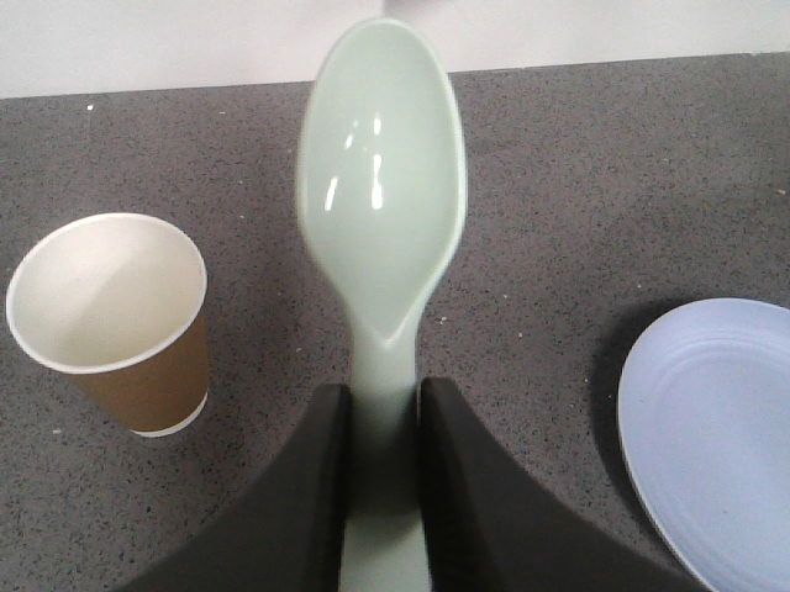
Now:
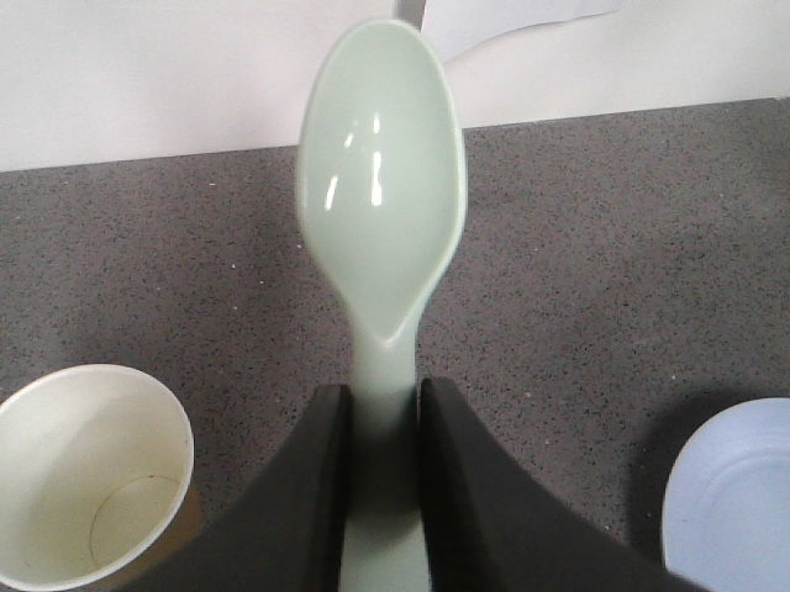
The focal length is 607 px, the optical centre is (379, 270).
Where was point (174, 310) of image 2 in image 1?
[187, 216]
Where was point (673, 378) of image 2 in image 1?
[639, 286]
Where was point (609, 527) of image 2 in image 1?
[573, 405]
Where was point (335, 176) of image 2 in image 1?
moved
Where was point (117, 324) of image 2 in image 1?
hidden
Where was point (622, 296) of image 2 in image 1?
[596, 218]
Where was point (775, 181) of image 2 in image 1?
[746, 125]
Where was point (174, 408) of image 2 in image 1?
[189, 257]
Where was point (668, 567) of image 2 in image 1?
[623, 433]
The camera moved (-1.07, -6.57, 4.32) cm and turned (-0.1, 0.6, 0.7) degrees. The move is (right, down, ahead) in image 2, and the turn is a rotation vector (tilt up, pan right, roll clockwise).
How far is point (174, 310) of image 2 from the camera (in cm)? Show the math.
In image 1: (187, 216)
Lens distortion: small
With the camera's turn undone = (187, 216) rotated by (0.1, -0.6, -0.7) degrees = (179, 217)
Disparity in y = 217 - 310 = -93 px
Pixels from centre = 217 - 270 = -53 px
Depth = (focal length * move down - pixels from centre * move ahead) / disparity = (607 * (-6.57) - (-53) * 4.32) / (-93) = (-3987.99 - (-228.96)) / (-93) = -3759.03 / (-93) = 40.4 cm
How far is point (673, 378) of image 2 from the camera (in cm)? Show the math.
In image 1: (639, 286)
Lens distortion: small
With the camera's turn undone = (639, 286) rotated by (0.1, -0.6, -0.7) degrees = (632, 282)
Disparity in y = 282 - 378 = -96 px
Pixels from centre = 282 - 270 = 12 px
Depth = (focal length * move down - pixels from centre * move ahead) / disparity = (607 * (-6.57) - 12 * 4.32) / (-96) = (-3987.99 - 51.84) / (-96) = -4039.83 / (-96) = 42.1 cm
